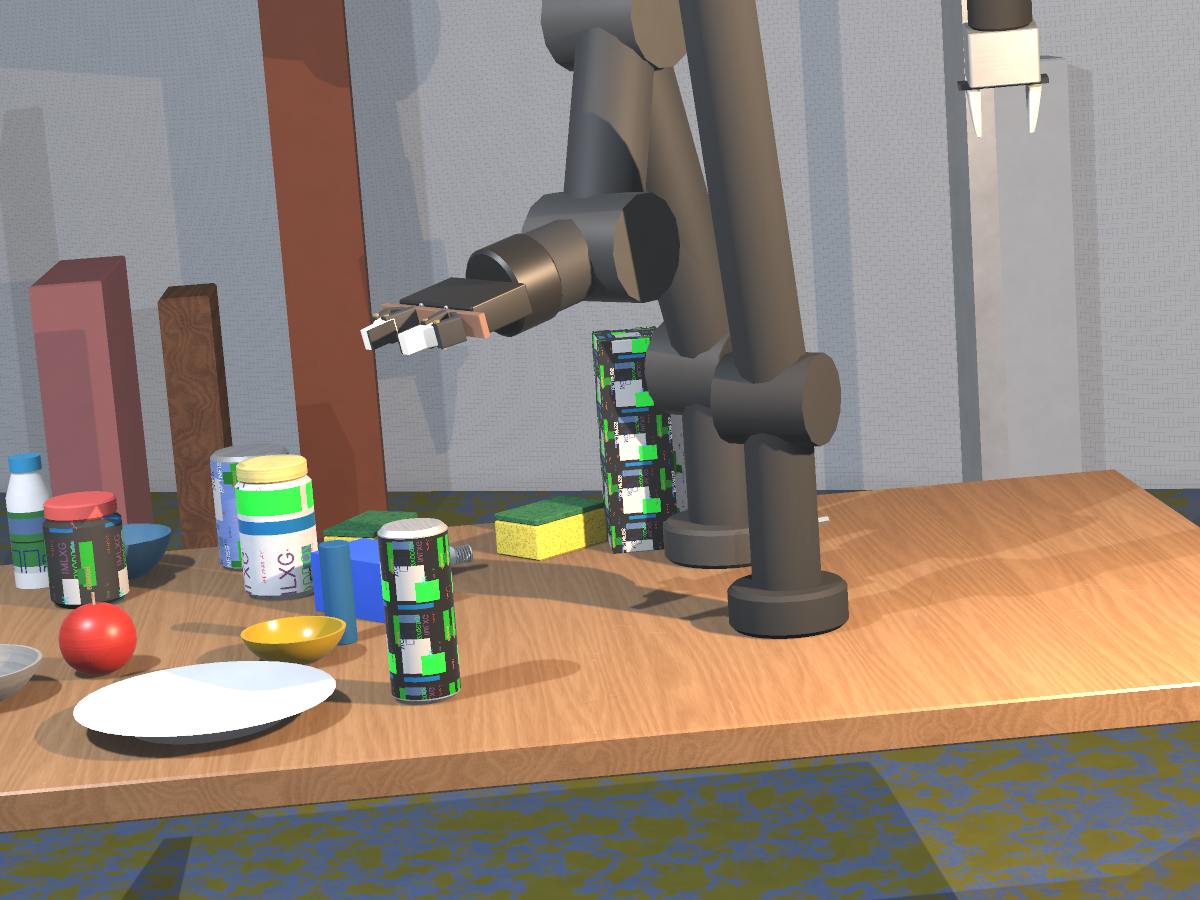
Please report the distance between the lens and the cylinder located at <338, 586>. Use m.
The cylinder located at <338, 586> sits 2.11 m from the camera.
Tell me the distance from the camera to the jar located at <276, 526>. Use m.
The jar located at <276, 526> appears at a camera distance of 2.27 m.
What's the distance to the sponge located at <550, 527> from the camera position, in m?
In this image, the depth of the sponge located at <550, 527> is roughly 2.37 m.
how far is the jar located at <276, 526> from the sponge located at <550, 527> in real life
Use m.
Taking depth into account, the sponge located at <550, 527> and the jar located at <276, 526> are 0.26 m apart.
